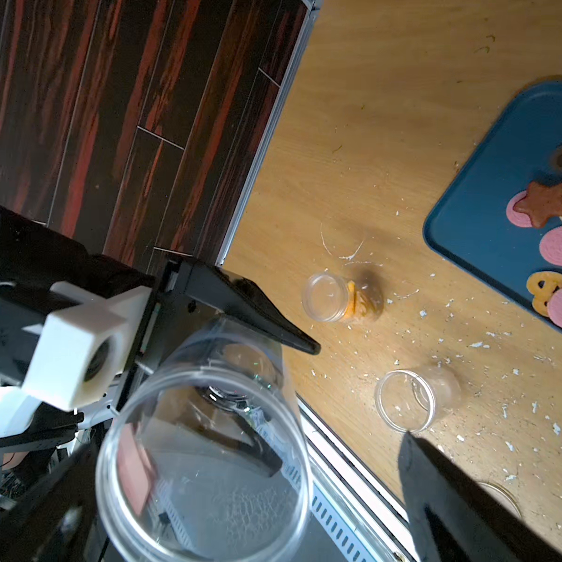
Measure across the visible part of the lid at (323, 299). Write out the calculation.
Actual size ~ 6.2 cm
Edge pixels: (317, 320), (332, 275)
Size in the image = sqrt((332 - 317)**2 + (320 - 275)**2) = 47 px
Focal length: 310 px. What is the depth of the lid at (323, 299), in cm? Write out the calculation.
Depth = focal length * actual size / size in the image = 310 * 6.2 / 47 = 40.9 cm
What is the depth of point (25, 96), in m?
0.521
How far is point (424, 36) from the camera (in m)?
0.500
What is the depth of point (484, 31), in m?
0.439
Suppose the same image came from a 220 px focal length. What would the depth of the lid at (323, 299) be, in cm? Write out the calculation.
Depth = focal length * actual size / size in the image = 220 * 6.2 / 47 = 29.0 cm
